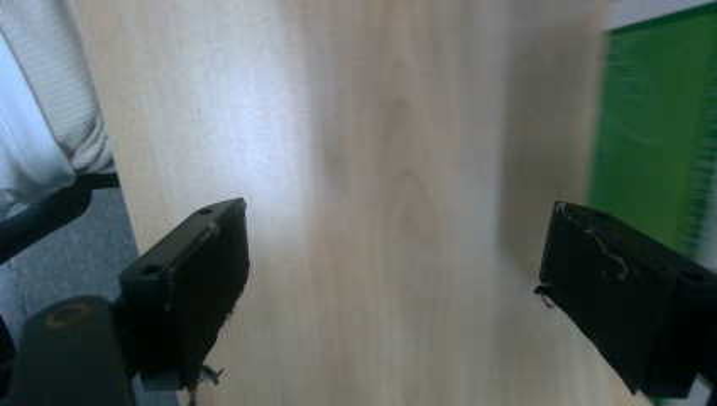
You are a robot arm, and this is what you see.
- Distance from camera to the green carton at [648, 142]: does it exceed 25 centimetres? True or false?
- False
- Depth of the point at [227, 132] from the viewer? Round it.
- Around 15 centimetres
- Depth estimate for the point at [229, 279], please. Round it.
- Around 8 centimetres
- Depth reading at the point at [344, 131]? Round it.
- Around 15 centimetres
